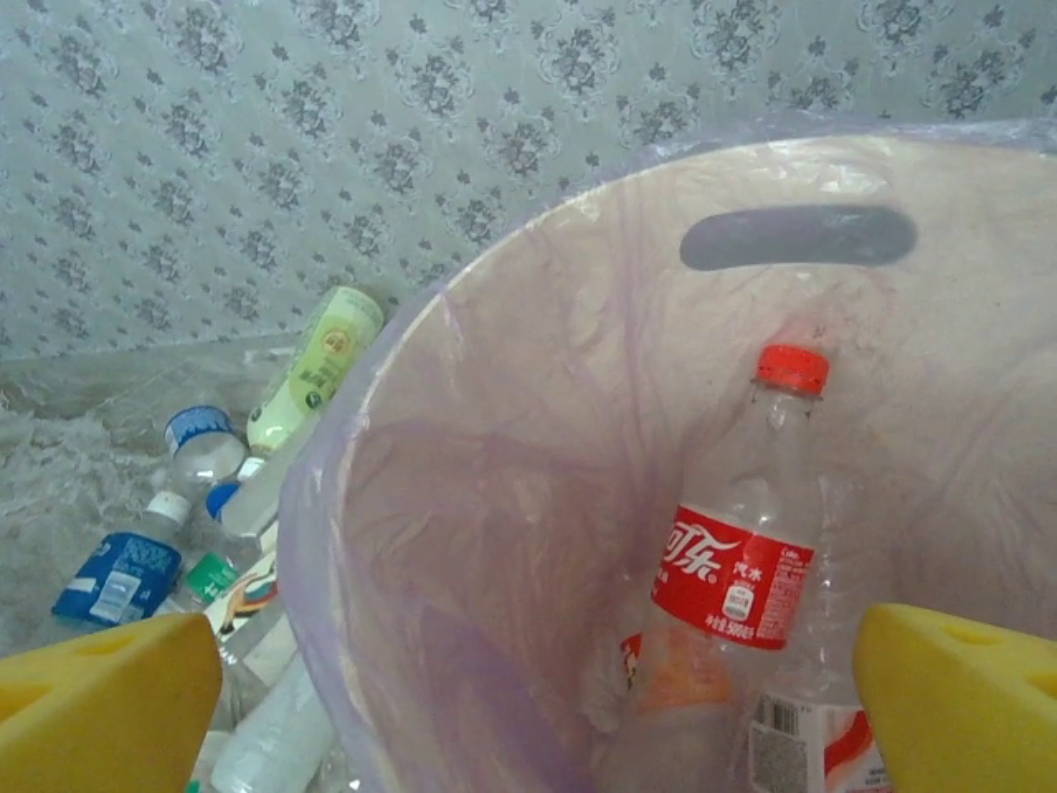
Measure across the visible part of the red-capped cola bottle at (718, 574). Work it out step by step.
Actual size ≈ 5.8 cm
Edge pixels: (662, 557), (798, 599)
Size in pixels = √((798 - 662)² + (599 - 557)²) = 142 px
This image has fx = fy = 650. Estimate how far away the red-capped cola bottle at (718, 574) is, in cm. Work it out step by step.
Distance = focal length × actual size / size in pixels = 650 × 5.8 / 142 = 26.5 cm
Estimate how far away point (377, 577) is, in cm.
17.8
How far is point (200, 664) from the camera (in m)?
0.087
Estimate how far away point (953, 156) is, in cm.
22.3
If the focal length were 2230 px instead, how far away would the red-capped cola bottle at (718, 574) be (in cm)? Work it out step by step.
Distance = focal length × actual size / size in pixels = 2230 × 5.8 / 142 = 91.1 cm
